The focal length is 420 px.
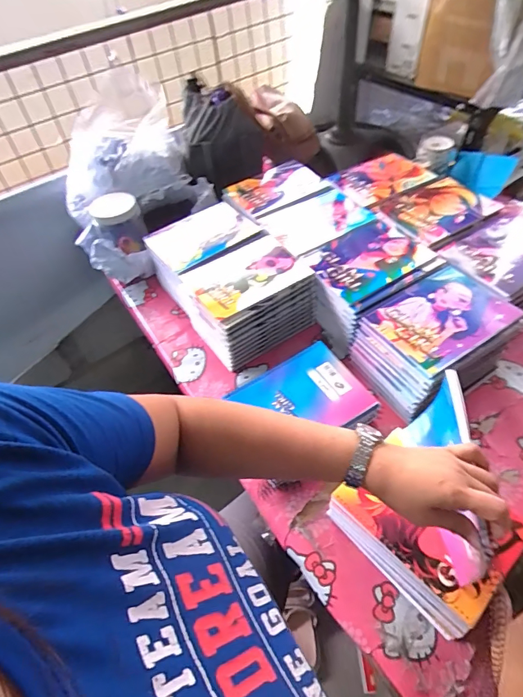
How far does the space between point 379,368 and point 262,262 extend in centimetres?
29.5

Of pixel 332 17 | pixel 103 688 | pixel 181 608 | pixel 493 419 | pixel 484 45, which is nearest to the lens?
pixel 103 688

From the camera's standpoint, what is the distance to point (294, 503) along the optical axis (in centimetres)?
60.6

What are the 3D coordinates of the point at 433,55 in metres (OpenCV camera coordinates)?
(0.429, -0.731, 1.046)

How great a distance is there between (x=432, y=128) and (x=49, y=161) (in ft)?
3.777

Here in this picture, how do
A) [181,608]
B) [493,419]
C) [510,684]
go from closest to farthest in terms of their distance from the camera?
[181,608], [510,684], [493,419]

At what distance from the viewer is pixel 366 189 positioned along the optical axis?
92.7 cm

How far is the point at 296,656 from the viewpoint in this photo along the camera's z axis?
31.2cm

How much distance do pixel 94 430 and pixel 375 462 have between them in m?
0.260

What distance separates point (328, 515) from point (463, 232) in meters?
0.578

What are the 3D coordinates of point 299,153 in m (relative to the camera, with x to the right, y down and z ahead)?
(0.102, -0.523, 1.125)

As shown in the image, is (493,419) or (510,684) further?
(493,419)

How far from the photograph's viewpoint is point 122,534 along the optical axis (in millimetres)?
260

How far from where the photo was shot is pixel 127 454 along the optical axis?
0.344 meters

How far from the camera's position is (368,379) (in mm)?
710

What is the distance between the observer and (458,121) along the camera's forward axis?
1.377 meters

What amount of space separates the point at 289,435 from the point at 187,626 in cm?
20.2

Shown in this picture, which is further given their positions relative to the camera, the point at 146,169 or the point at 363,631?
the point at 146,169

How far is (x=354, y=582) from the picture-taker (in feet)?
1.767

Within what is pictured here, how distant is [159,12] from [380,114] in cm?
86.7

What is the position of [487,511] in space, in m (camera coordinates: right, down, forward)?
(0.195, 0.140, 0.361)

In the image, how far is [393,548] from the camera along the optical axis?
0.506m

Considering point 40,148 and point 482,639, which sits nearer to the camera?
point 482,639
